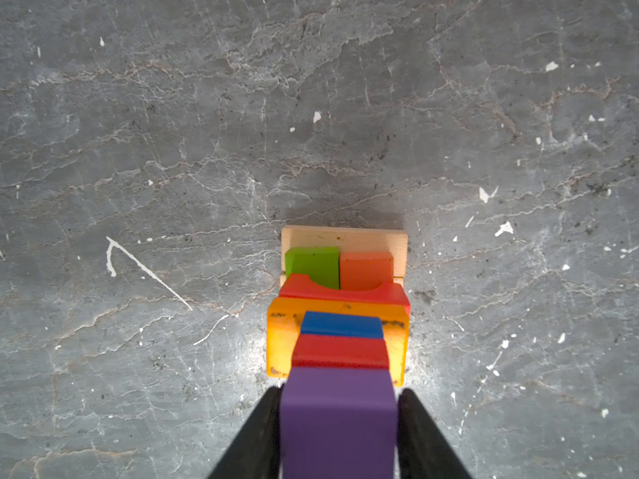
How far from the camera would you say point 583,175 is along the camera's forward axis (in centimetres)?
16.5

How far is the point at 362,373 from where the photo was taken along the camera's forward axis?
0.086 metres

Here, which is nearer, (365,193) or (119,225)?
(365,193)

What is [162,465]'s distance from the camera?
0.759ft

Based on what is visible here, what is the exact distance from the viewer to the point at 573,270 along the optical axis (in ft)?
0.573

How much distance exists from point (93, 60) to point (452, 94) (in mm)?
214

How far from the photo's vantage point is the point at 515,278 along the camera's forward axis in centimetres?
17.9

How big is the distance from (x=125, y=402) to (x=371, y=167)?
0.232 m

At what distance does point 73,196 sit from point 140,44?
0.099 m

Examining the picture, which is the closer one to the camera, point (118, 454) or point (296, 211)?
point (296, 211)

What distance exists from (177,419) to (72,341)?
0.089 metres

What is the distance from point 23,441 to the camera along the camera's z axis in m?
0.240

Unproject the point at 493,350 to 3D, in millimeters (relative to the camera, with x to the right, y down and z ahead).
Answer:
(117, 70, 189)

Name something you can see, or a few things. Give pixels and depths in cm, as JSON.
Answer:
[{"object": "purple block", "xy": [338, 424], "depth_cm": 7.7}]

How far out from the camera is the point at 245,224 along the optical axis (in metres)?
0.192

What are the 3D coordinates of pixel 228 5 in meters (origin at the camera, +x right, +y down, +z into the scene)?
(-0.052, -0.126, 0.170)

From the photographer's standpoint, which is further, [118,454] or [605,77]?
[118,454]

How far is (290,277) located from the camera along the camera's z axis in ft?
0.506
